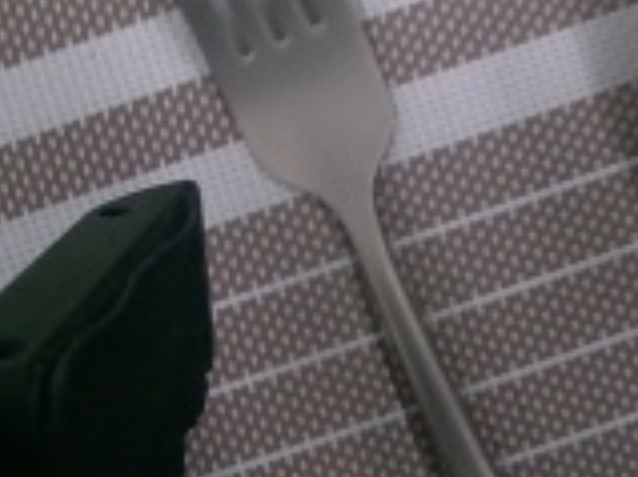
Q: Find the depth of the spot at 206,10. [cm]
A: 13.5 cm or so.
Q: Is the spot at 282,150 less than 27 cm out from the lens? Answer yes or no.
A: yes
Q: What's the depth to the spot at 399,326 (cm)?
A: Somewhere near 13.6 cm.
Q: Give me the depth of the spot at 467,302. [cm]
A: 13.6 cm.
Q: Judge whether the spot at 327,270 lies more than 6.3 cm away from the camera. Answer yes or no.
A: yes
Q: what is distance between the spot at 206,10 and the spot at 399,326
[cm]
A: About 5.7 cm apart.
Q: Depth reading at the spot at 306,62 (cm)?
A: The camera is 13.4 cm from the spot at 306,62.
